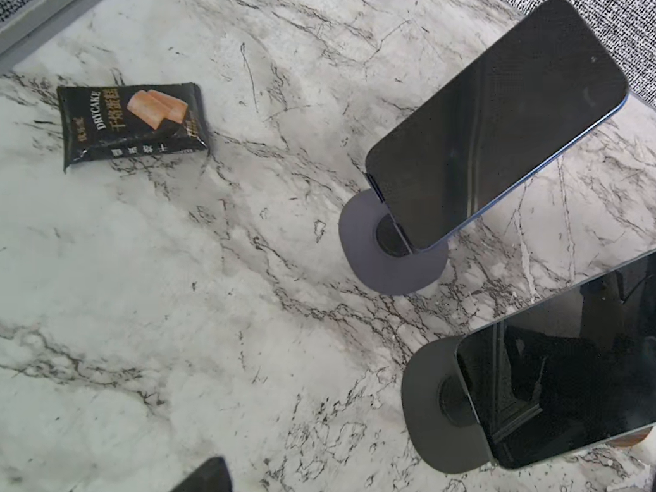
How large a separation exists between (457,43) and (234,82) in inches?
8.34

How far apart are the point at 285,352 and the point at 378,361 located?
0.194ft

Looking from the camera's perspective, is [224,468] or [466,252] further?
[466,252]

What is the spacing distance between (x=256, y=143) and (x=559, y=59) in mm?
209

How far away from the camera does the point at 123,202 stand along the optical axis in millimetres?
296

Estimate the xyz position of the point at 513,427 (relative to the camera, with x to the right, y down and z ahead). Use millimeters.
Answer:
(97, 88, 206)

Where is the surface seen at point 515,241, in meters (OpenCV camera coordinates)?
(0.158, -0.003, 0.330)

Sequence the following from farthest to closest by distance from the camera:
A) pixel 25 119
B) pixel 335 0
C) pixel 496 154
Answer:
pixel 335 0 > pixel 25 119 > pixel 496 154

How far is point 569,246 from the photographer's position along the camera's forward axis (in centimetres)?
33.7

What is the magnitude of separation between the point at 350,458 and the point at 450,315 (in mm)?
110

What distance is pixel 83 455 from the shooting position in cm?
25.0

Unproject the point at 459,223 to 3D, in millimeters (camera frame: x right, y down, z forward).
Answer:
(75, -12, 229)

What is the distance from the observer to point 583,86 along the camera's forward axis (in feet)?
0.637

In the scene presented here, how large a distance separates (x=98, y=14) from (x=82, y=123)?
97 mm

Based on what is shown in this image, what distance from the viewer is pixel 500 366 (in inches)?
8.31

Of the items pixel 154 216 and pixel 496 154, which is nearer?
pixel 496 154

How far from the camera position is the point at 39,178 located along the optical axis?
0.967ft

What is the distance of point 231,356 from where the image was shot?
27.3 centimetres

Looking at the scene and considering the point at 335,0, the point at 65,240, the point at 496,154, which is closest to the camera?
the point at 496,154

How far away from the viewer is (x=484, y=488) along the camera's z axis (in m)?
0.263

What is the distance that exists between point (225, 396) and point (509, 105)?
0.221 m

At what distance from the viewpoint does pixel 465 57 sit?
0.391m

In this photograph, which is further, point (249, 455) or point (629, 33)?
point (629, 33)
